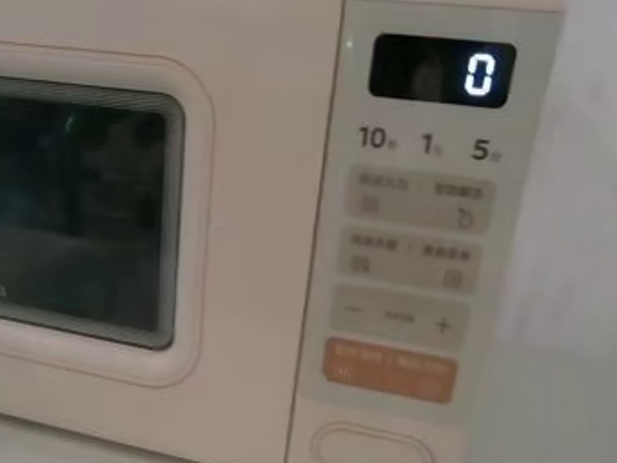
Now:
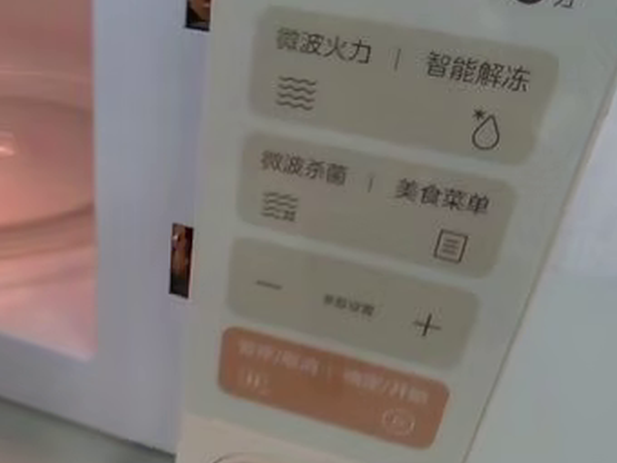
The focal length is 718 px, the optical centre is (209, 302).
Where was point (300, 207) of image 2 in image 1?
[372, 263]
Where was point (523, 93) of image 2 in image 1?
[481, 200]
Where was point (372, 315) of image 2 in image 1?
[413, 321]
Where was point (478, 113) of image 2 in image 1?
[460, 210]
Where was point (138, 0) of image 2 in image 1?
[287, 162]
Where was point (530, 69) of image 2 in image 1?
[483, 189]
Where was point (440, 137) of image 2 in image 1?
[443, 223]
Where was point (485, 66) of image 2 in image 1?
[462, 188]
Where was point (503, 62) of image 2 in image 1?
[470, 186]
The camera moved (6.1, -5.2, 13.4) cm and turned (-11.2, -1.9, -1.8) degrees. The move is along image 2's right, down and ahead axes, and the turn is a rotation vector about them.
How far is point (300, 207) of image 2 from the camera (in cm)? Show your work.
In image 1: (372, 263)
Lens distortion: small
Without the rotation = (372, 263) rotated by (11.2, 1.9, 1.8) degrees = (406, 124)
Disparity in x = 406 - 300 = 106 px
Pixels from centre = 406 - 209 = 197 px
Depth = (focal length · move right - pixels from centre · move ahead) / disparity = (718 · 6.1 - 197 · 13.4) / 106 = (4379.8 - 2639.8) / 106 = 1740 / 106 = 16.4 cm
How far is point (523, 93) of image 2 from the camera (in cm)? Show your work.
In image 1: (481, 200)
Lens distortion: small
Without the rotation = (481, 200) rotated by (11.2, 1.9, 1.8) degrees = (528, 58)
Disparity in y = 58 - 93 = -35 px
Pixels from centre = 58 - 302 = -244 px
Depth = (focal length · move down - pixels from centre · move ahead) / disparity = (718 · (-5.2) - (-244) · 13.4) / (-35) = (-3733.6 - (-3269.6)) / (-35) = -464 / (-35) = 13.3 cm
